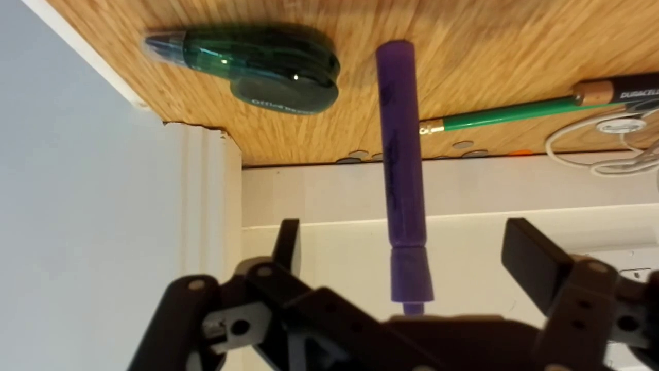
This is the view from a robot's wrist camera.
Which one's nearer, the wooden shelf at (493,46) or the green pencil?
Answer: wooden shelf
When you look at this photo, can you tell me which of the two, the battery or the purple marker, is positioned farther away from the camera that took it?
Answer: battery
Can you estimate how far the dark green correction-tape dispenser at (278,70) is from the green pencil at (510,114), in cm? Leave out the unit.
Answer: 16.6
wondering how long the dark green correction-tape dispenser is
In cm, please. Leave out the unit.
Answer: 7.8
